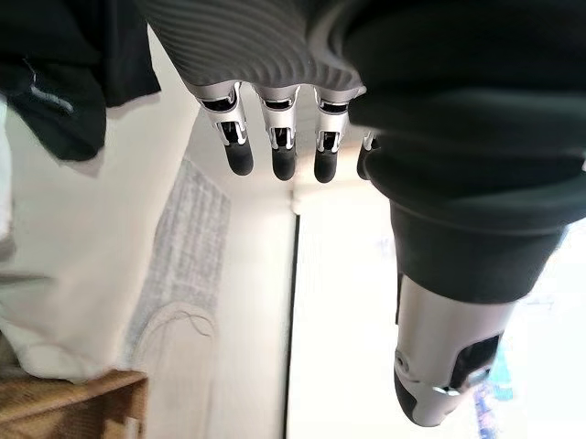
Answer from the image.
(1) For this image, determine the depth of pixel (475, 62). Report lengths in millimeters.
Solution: 41
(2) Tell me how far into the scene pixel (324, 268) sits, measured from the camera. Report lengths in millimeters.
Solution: 2268
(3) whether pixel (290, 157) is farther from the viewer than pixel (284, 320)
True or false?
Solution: False.
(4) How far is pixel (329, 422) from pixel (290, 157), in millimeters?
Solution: 2037
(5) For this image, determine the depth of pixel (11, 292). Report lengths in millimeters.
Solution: 328
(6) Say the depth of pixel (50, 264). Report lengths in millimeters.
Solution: 323
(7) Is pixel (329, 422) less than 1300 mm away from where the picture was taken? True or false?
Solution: False.
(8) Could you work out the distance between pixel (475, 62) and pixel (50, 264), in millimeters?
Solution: 420
